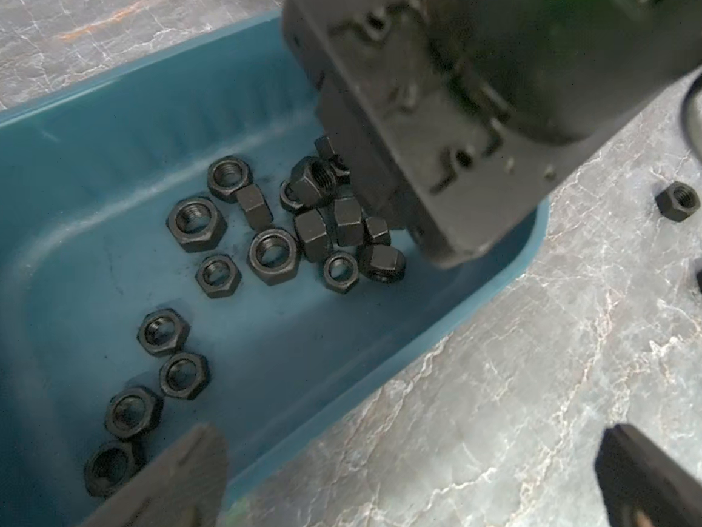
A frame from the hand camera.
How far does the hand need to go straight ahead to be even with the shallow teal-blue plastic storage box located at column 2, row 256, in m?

0.097 m

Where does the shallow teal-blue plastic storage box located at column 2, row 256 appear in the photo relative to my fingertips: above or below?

above

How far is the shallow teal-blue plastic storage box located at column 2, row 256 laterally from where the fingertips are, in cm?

left 18.5 cm

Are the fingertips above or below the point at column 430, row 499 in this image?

above

